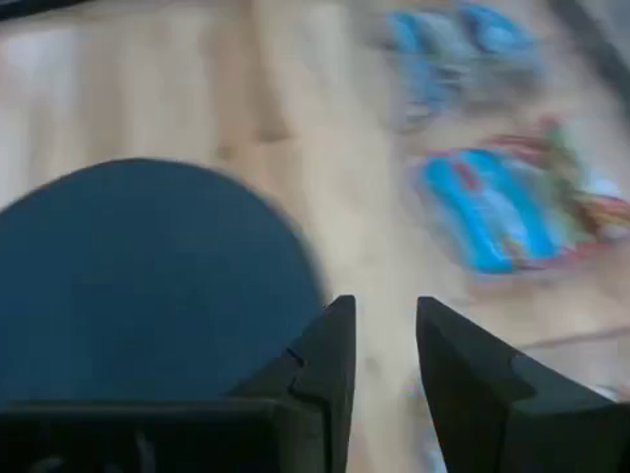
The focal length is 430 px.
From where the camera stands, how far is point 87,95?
0.497m

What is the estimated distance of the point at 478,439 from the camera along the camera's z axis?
0.218ft

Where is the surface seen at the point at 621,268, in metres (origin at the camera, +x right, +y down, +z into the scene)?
(0.255, 0.027, 0.335)

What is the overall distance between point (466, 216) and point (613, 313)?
0.457ft

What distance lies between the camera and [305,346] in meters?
0.076

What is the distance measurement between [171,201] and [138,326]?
0.121 metres

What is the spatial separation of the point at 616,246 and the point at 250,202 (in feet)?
1.066

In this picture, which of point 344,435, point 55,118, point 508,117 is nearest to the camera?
point 344,435

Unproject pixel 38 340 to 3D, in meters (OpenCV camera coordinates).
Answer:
(-0.234, 0.089, 0.375)

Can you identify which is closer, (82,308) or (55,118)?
(82,308)

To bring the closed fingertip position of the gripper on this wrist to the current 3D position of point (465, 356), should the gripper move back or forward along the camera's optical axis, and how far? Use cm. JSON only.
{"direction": "back", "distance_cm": 3.7}

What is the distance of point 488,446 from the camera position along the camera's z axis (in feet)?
0.206

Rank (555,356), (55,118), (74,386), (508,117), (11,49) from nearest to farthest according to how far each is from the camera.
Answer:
(555,356) < (74,386) < (508,117) < (55,118) < (11,49)

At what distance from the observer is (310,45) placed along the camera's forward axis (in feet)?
1.598

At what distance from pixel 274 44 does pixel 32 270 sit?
34.2 centimetres

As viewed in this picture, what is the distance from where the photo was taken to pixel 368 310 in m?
0.350

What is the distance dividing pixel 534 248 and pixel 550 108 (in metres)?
0.172

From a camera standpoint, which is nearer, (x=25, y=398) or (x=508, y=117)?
(x=25, y=398)

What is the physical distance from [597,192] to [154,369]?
1.305 ft

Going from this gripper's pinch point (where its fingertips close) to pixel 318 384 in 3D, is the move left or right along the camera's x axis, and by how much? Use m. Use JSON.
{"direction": "left", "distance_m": 0.017}

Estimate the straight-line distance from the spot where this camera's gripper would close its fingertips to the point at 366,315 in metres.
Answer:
0.246

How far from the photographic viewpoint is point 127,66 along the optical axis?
51.0cm

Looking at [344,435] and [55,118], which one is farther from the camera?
[55,118]

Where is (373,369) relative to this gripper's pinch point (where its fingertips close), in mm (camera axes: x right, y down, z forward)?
(28, 85, 222)

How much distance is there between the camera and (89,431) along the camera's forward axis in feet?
0.122

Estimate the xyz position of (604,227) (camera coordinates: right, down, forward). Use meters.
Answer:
(0.241, -0.007, 0.336)

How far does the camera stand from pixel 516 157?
362mm
